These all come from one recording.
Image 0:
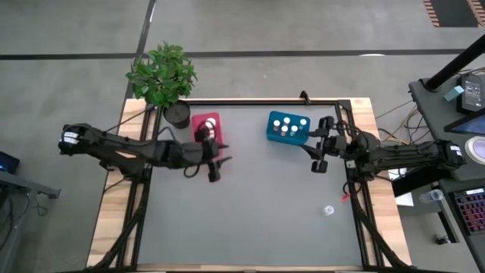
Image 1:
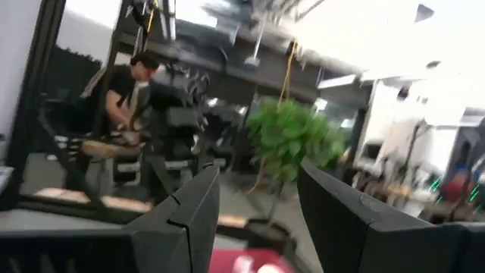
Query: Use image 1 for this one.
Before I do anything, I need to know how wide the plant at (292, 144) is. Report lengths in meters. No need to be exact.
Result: 0.18 m
